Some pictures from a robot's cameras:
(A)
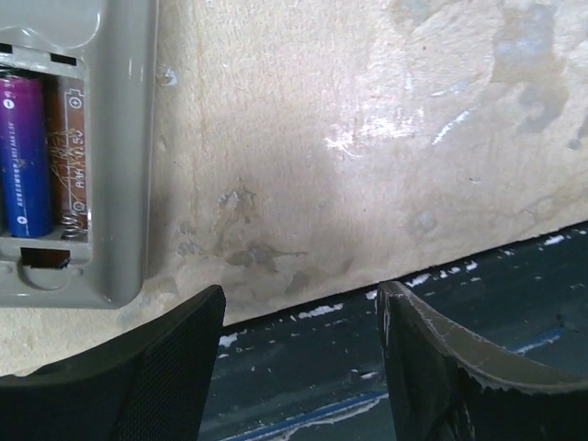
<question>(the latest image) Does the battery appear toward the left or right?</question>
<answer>left</answer>
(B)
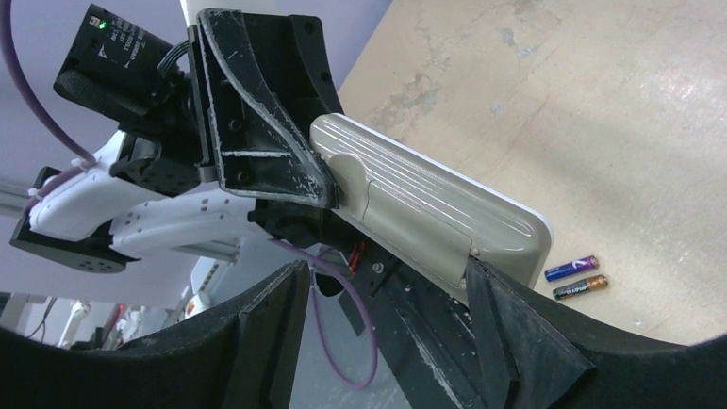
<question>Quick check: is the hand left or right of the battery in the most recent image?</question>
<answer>left</answer>
